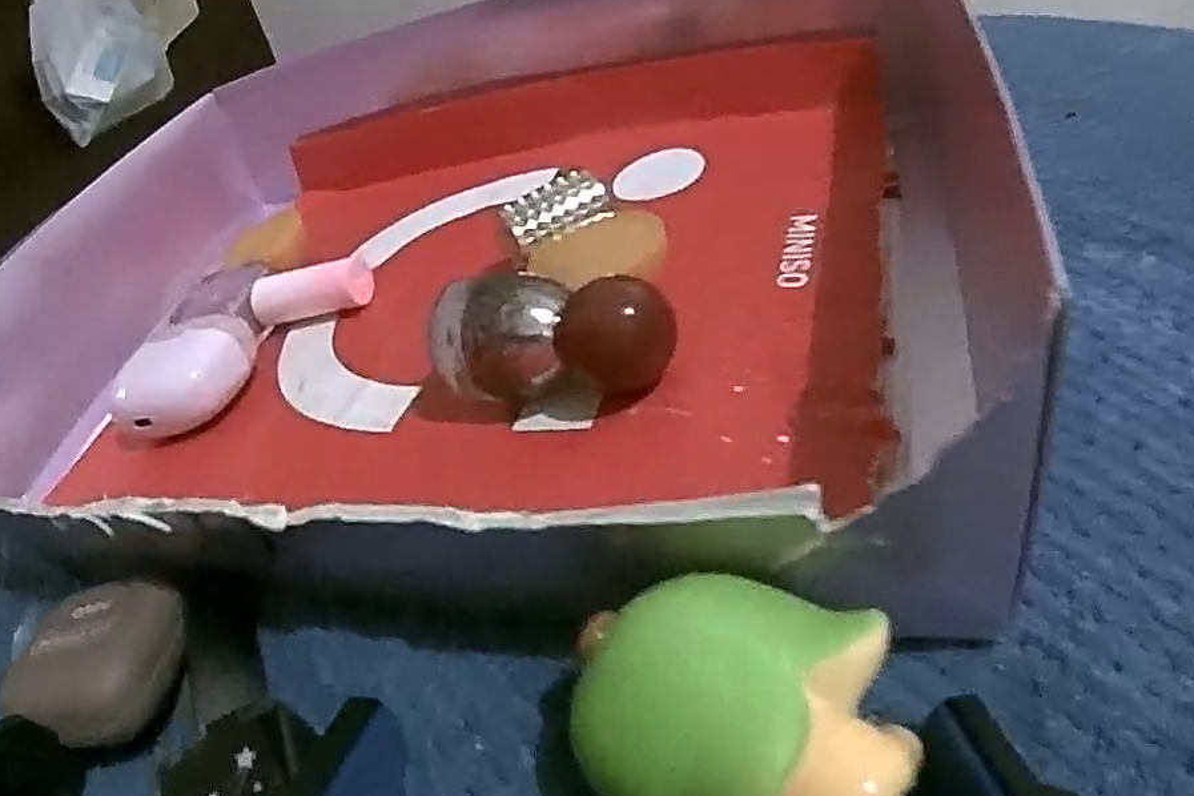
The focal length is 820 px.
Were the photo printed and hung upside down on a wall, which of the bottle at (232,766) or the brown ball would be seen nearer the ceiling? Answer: the bottle
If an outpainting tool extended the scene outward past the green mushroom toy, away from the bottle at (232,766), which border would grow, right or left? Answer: right
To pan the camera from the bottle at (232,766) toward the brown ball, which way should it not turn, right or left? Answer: left
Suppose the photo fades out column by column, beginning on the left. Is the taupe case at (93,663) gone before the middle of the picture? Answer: yes
